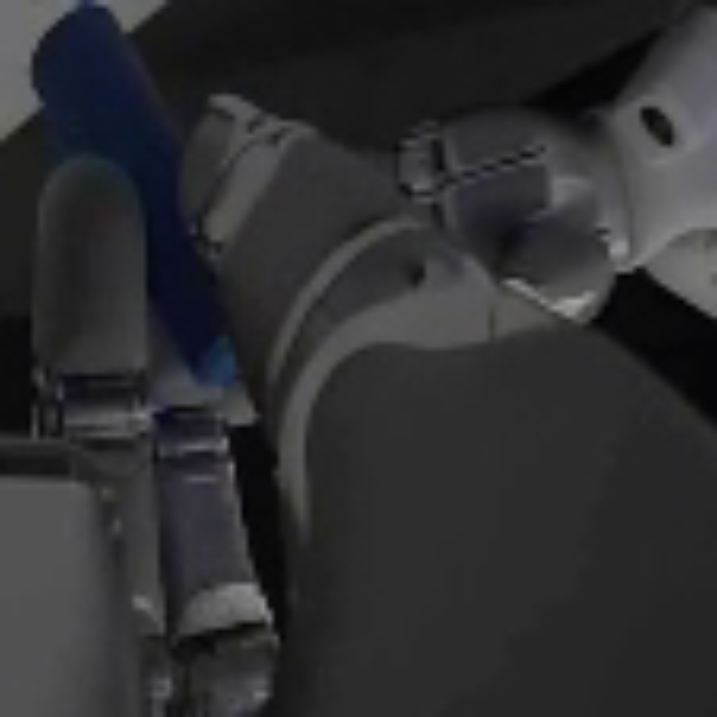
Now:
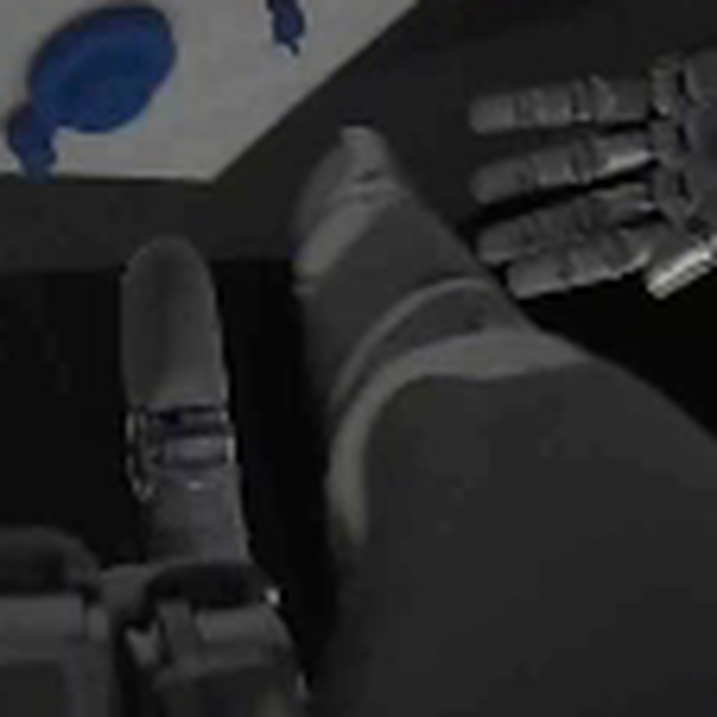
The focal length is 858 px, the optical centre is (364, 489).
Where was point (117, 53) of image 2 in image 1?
out of view
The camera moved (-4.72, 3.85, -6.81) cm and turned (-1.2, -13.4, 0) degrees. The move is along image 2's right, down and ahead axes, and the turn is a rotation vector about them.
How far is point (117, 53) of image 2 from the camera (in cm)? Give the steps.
In image 1: out of view, so can't triangulate
Depth by eye ≈ 31.2 cm
